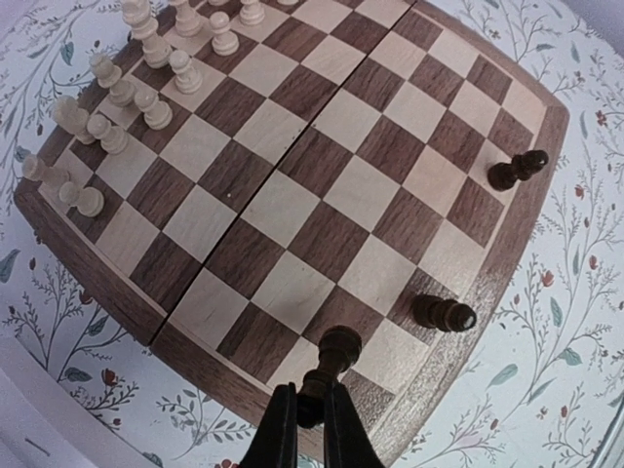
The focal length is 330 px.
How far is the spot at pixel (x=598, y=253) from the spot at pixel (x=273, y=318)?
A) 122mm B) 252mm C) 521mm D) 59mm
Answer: B
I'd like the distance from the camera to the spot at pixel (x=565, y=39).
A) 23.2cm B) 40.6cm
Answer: A
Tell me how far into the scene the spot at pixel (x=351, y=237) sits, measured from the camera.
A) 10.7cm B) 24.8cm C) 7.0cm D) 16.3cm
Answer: D
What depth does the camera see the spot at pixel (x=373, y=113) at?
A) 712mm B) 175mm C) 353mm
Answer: B
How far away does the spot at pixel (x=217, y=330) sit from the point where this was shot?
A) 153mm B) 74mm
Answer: A
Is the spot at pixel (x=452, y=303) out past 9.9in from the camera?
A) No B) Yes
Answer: A
